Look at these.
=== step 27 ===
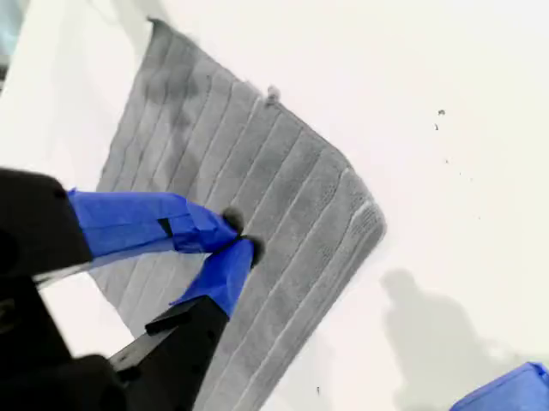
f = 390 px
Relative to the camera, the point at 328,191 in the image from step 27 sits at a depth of twenty-seven centimetres.
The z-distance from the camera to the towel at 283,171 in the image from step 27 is twenty-nine centimetres.
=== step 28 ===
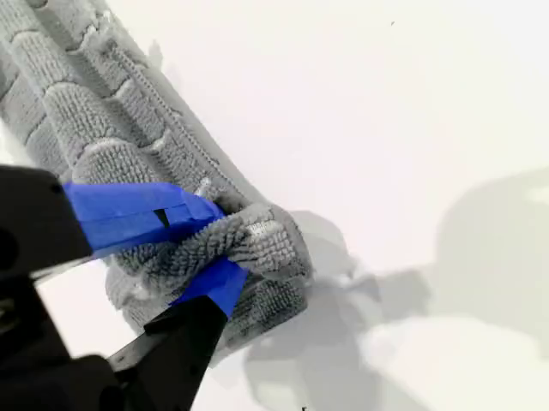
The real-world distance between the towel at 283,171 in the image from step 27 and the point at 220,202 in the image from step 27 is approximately seven centimetres.
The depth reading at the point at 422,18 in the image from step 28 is thirteen centimetres.
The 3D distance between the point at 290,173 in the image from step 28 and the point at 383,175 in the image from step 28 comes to four centimetres.
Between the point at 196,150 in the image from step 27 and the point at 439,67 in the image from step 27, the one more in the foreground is the point at 439,67 in the image from step 27.
